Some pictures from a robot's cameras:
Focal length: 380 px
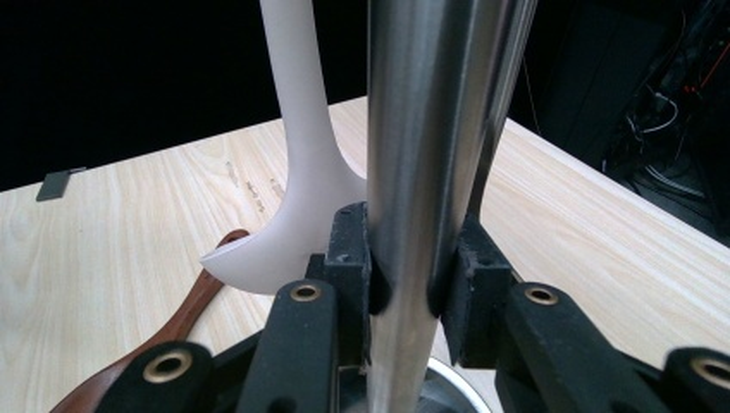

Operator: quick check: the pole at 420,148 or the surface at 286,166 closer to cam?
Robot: The pole at 420,148.
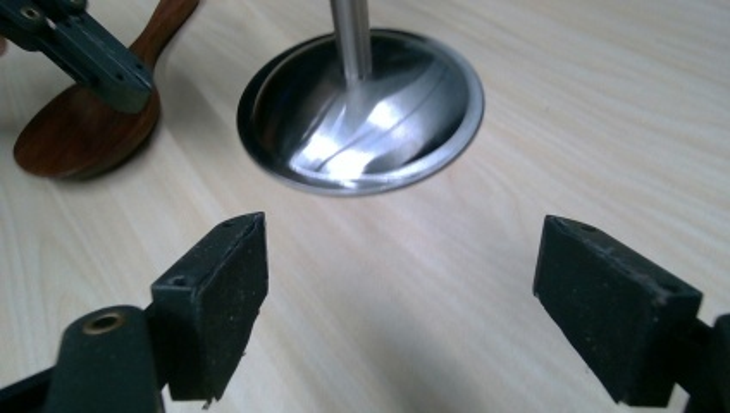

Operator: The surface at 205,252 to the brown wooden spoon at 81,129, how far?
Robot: 20.0 centimeters.
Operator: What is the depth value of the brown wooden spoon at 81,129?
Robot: 21.5 centimeters.
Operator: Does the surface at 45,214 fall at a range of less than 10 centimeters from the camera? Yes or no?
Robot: No.
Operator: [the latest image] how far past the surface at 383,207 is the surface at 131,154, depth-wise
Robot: 3.5 centimeters.
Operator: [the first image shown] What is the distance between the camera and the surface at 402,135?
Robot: 6.0 centimeters.
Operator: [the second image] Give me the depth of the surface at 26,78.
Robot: 27.5 centimeters.
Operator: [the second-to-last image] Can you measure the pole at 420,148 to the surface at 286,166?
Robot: 36.6 centimeters.
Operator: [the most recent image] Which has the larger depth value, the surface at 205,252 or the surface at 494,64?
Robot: The surface at 494,64.
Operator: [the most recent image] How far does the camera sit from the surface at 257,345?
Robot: 15.2 centimeters.
